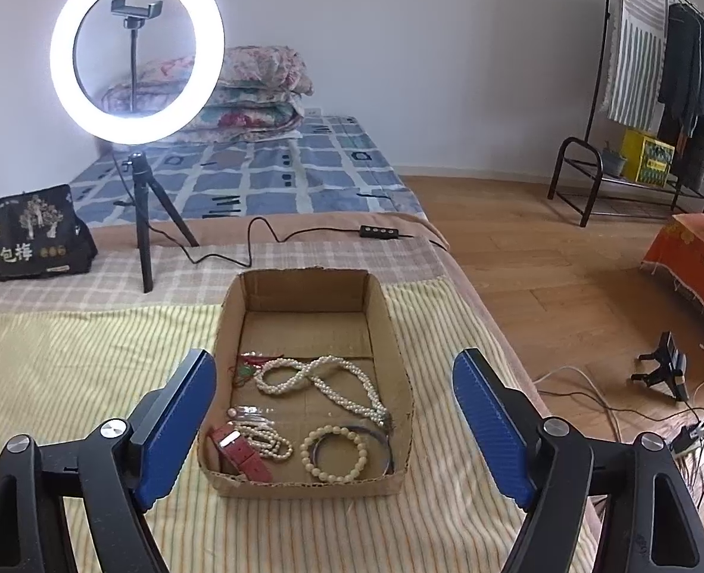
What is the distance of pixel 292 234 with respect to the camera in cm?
62.7

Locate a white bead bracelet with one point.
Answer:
[336,452]

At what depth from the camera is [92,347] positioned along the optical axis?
0.376m

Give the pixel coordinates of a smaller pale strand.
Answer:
(262,440)

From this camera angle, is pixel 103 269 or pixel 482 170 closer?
pixel 103 269

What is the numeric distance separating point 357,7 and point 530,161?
1.260 metres

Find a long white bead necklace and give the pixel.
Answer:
(318, 384)

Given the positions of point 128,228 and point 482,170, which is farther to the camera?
point 482,170

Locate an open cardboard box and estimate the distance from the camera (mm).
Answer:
[387,337], 377 mm

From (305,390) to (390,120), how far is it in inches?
61.58

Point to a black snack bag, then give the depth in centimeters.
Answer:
(33, 235), 43.3 centimeters

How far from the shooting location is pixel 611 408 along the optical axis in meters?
0.718

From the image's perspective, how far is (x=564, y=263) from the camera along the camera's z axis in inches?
48.61

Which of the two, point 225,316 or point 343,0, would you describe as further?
point 343,0

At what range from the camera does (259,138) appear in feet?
3.742

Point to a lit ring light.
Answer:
(137,50)

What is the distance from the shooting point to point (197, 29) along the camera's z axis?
12.68 inches

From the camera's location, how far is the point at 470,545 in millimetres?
244

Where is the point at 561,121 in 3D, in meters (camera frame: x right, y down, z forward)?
(1.217, -0.907, 1.691)

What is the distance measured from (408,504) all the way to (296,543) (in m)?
0.101

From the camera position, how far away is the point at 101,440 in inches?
2.53

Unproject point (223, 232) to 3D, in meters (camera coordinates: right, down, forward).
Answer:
(-0.228, -0.093, 0.616)

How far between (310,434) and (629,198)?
2562 millimetres
